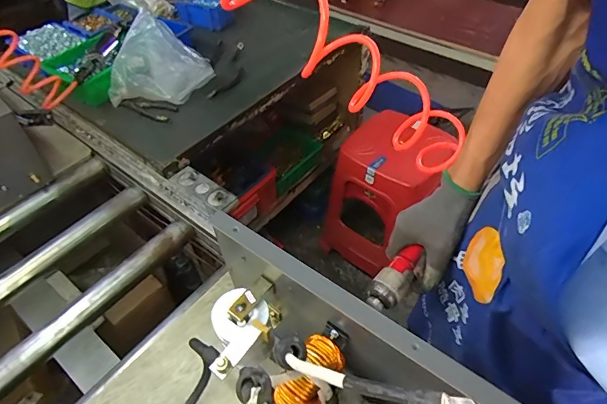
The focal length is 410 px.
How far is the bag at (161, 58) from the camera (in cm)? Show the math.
Edges: (110, 74), (214, 73)
Physical span ≈ 24.4 cm
Span in pixels = √((214 - 110)² + (74 - 73)²) = 104 px
Depth = focal length × physical span / span in pixels = 410 × 24.4 / 104 = 96.2 cm
